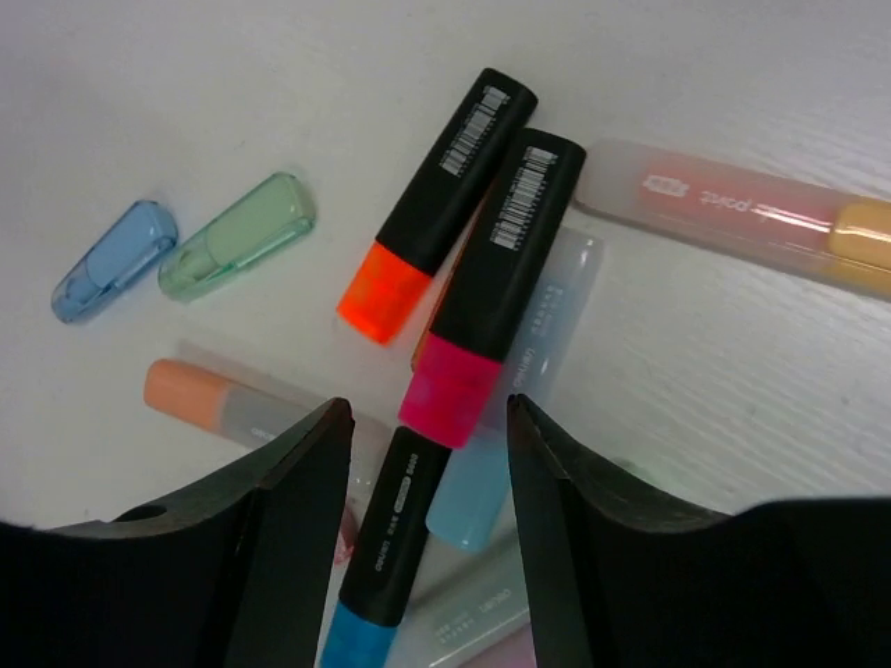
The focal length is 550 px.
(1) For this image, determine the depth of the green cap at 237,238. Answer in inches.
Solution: Estimated at 9.0 in.
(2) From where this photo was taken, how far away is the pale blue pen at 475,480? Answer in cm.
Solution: Roughly 18.8 cm.
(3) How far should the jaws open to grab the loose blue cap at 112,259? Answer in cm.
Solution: Roughly 2.4 cm.
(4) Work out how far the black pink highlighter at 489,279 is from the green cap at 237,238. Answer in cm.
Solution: Around 11.6 cm, point to point.
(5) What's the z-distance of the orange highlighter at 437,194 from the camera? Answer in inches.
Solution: Roughly 7.6 in.
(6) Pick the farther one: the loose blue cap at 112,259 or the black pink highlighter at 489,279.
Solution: The loose blue cap.
